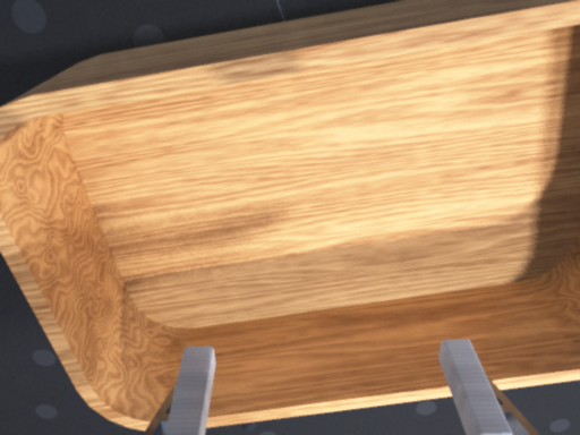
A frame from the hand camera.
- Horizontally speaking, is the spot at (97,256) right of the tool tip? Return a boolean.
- False
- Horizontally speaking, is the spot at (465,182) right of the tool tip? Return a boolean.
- True
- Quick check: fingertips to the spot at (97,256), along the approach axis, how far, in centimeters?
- 9 centimeters.
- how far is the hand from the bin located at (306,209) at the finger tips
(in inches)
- 4 inches.
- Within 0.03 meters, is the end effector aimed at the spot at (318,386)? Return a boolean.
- False
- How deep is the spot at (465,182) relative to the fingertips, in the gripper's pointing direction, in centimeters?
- 11 centimeters.
